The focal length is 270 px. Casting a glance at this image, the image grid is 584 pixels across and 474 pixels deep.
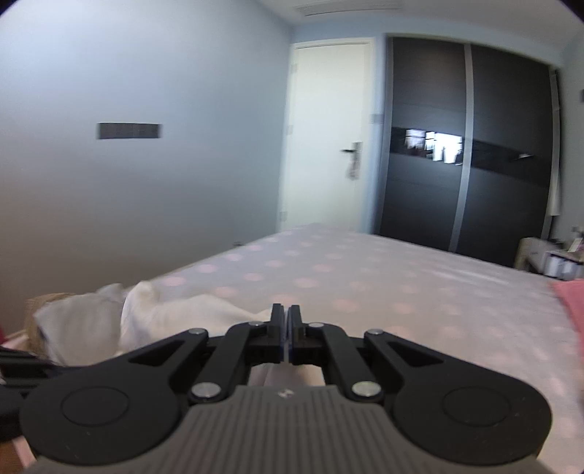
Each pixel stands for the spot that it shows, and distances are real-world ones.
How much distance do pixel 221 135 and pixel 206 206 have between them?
530 millimetres

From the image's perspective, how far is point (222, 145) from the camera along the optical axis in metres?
1.86

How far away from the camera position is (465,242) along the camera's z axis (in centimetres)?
212.1

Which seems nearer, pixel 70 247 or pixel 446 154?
pixel 70 247

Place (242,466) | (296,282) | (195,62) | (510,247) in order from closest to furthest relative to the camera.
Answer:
(242,466) < (296,282) < (195,62) < (510,247)

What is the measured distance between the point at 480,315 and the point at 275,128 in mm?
2293

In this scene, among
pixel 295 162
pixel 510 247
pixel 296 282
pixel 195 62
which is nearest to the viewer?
pixel 296 282

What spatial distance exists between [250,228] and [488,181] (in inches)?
86.63

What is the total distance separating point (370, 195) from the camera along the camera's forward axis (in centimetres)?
248.6

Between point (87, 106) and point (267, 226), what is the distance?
1.96m

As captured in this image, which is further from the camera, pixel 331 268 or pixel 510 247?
pixel 510 247

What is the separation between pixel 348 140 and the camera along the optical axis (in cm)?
244.2

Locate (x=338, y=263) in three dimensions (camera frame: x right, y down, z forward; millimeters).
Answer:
(191, 77, 1127)

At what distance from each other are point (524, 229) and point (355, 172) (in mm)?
1733

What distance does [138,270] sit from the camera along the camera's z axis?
56.50 inches

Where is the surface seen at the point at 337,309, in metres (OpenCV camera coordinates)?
(0.130, 0.189, 0.774)

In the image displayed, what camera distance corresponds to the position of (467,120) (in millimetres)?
1875

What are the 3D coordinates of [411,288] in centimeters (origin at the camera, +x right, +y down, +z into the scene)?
(44.2, 16.2, 93.5)

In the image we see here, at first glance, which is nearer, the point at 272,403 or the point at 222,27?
the point at 272,403

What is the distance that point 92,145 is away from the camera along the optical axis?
1.00 metres

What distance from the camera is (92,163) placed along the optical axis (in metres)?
1.03

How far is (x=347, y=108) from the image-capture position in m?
2.35

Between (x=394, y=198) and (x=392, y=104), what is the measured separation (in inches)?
35.81
